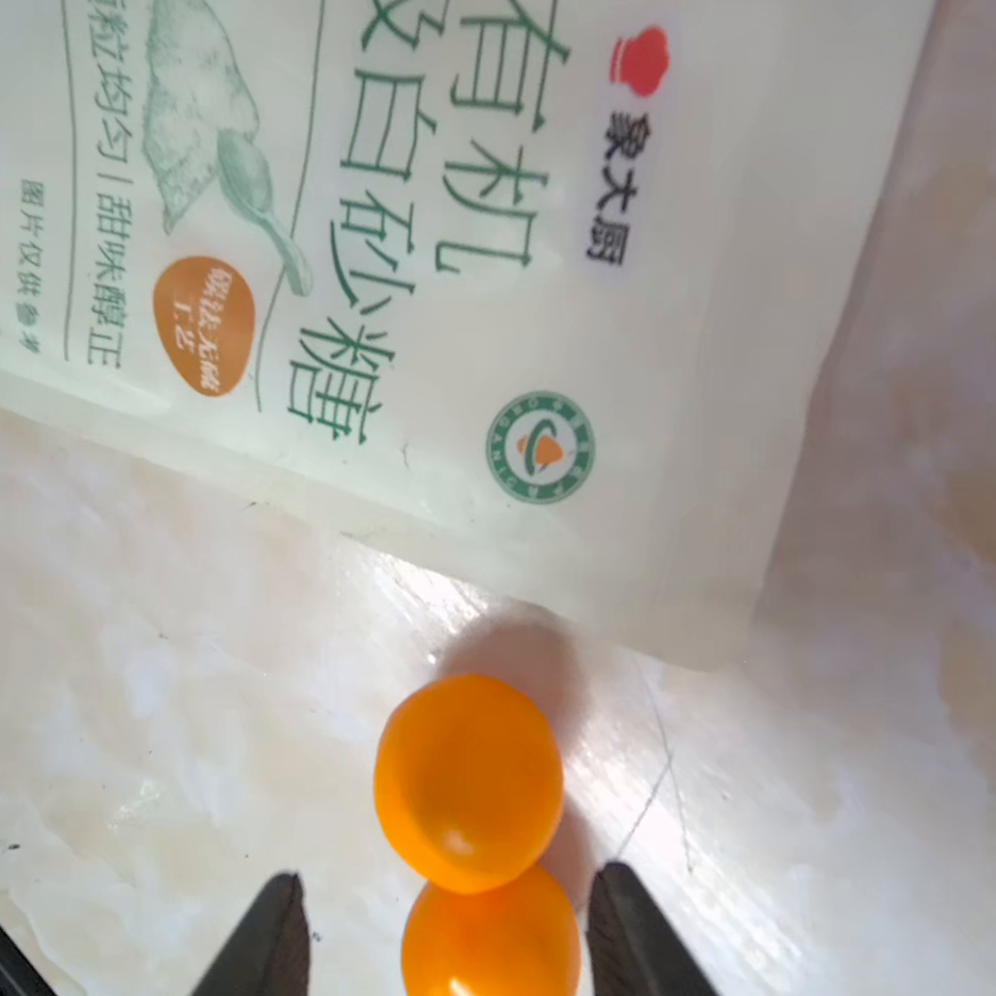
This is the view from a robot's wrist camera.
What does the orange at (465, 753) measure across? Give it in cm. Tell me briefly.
Somewhere near 3.1 centimeters.
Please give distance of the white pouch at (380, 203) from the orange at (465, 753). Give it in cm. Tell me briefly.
~8.8 centimeters
